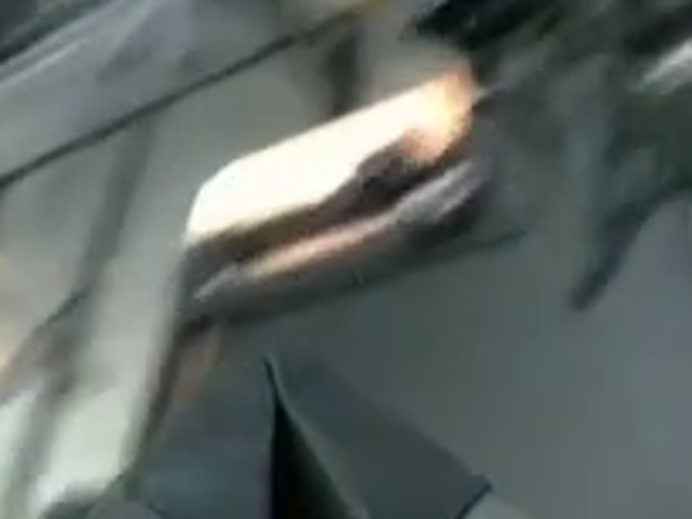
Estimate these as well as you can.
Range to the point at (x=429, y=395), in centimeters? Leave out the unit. 62.4
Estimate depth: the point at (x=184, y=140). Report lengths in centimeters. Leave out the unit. 301.0
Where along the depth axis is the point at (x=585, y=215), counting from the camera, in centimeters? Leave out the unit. 39.6
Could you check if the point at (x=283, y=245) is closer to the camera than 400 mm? no
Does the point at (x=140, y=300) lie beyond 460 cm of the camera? no
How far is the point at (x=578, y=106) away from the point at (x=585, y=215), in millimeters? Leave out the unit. 39
